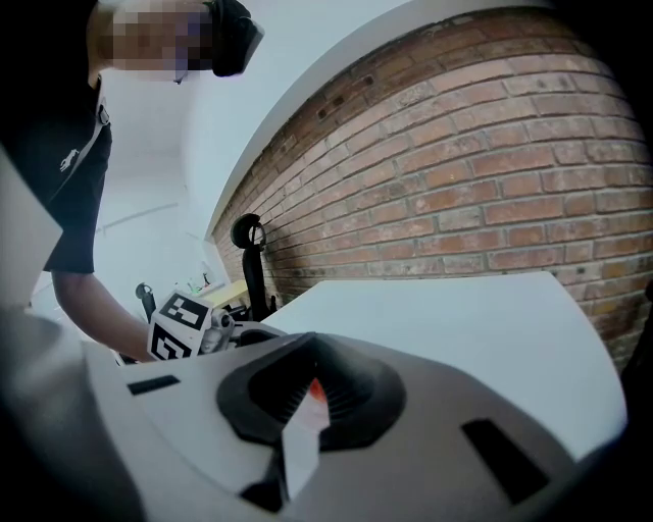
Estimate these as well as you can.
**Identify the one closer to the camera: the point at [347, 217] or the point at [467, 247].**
the point at [467, 247]

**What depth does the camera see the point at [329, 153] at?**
around 18.2 inches

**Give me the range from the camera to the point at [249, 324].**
around 8.8 inches

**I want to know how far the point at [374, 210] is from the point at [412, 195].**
around 4.7 inches

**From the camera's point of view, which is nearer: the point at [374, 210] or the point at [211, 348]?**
the point at [211, 348]

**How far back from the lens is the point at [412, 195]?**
around 14.2 inches

